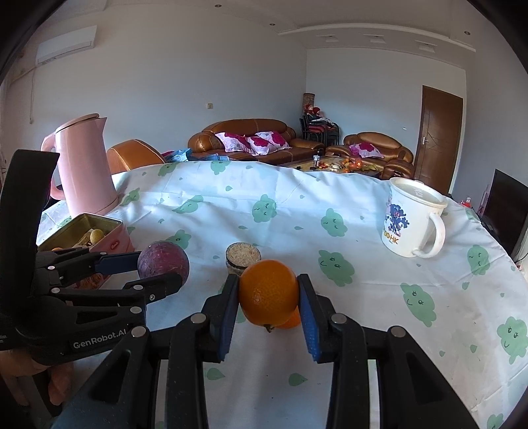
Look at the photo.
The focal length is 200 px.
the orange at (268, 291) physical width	0.034 meters
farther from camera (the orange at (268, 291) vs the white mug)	the white mug
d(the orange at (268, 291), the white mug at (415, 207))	0.225 meters
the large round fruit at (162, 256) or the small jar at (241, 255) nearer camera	the large round fruit
